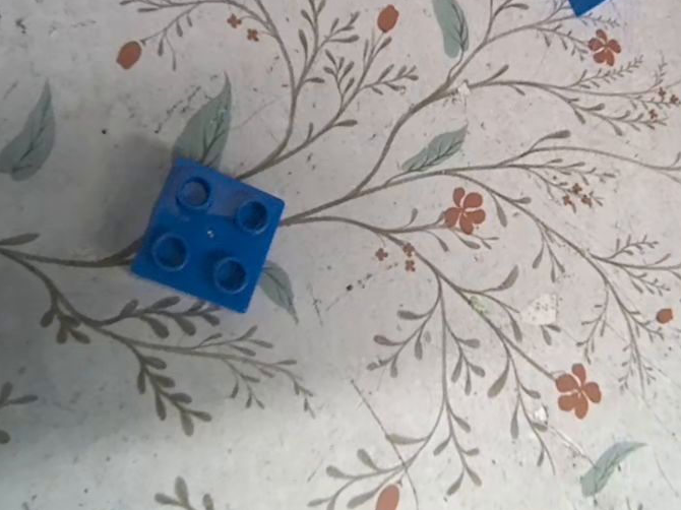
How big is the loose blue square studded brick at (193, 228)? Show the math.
True size ~ 3.2 cm
Edges: (153, 213), (267, 258)
Size in the image = sqrt((267 - 153)**2 + (258 - 213)**2) = 123 px
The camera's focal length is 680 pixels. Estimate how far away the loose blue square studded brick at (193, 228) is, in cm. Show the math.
Distance = focal length * true size / size in the image = 680 * 3.2 / 123 = 17.7 cm
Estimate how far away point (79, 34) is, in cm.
19.4
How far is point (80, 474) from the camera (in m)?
0.181
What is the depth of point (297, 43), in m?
0.218
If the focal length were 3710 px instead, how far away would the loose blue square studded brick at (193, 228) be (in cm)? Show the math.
Distance = focal length * true size / size in the image = 3710 * 3.2 / 123 = 96.5 cm
